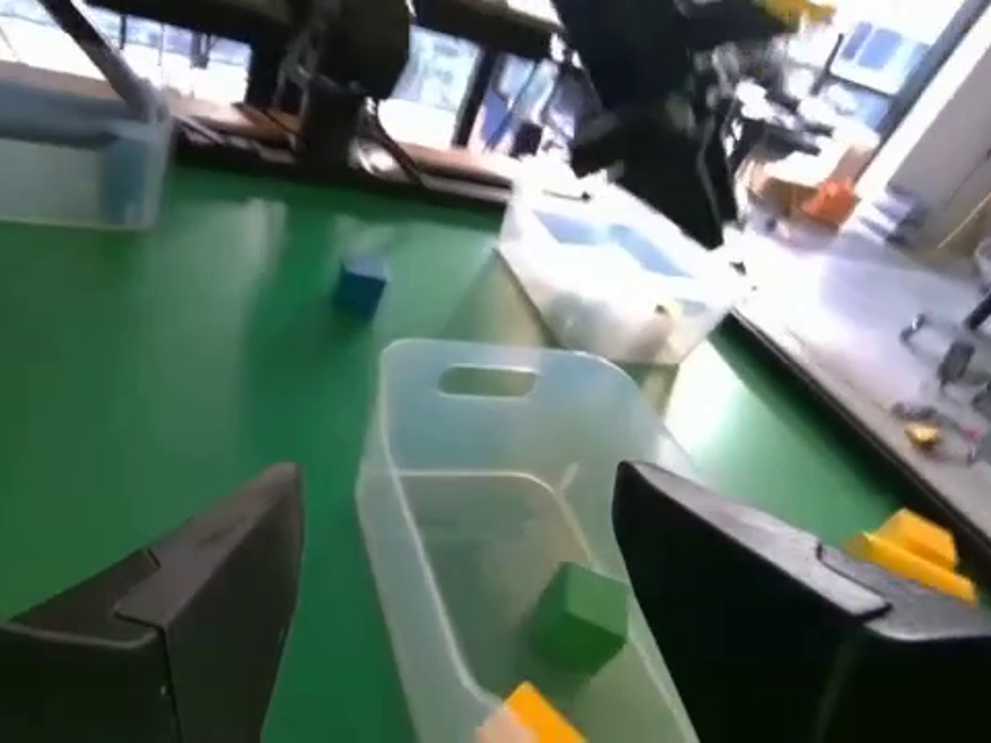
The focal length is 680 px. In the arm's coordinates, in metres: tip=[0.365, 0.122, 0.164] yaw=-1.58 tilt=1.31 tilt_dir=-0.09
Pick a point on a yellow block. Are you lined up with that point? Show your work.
Yellow block: pixel (913, 533)
Where the gripper would land if lowered straight down: below the picture
Gap right in the picture ≈ 0.347 m
Gap up in the picture ≈ 0.192 m
Picture right, in the arm's axes = (cos(yaw), sin(yaw)) = (cos(-1.58), sin(-1.58)) = (-0.009, -1.000)
Picture up, in the arm's axes = (-sin(yaw), cos(yaw)) = (1.000, -0.009)
Move = gap right × picture right + gap up × picture up = 0.347 × (-0.009, -1.000) + 0.192 × (1.000, -0.009) = (0.189, -0.349) m
Goal = tip + move = (0.365, 0.122) + (0.189, -0.349) = (0.554, -0.227) m
Length of the move = √(0.189² + (-0.349)²) = 0.397 m
Lined up (within 0.02 m)? 0.397 ≥ 0.02, so no
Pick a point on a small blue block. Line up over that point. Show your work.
Small blue block: pixel (362, 279)
Where the gripper would land if lowered straight down: below the picture
Gap right in the picture ≈ -0.003 m
Gap up in the picture ≈ 0.326 m
Picture right, in the arm's axes = (cos(yaw), sin(yaw)) = (cos(-1.58), sin(-1.58)) = (-0.009, -1.000)
Picture up, in the arm's axes = (-sin(yaw), cos(yaw)) = (1.000, -0.009)
Move = gap right × picture right + gap up × picture up = -0.003 × (-0.009, -1.000) + 0.326 × (1.000, -0.009) = (0.326, 0.000) m
Goal = tip + move = (0.365, 0.122) + (0.326, 0.000) = (0.691, 0.122) m
Length of the move = √(0.326² + 0.000²) = 0.326 m
Lined up already (within 0.02 m)? 0.326 ≥ 0.02, so no
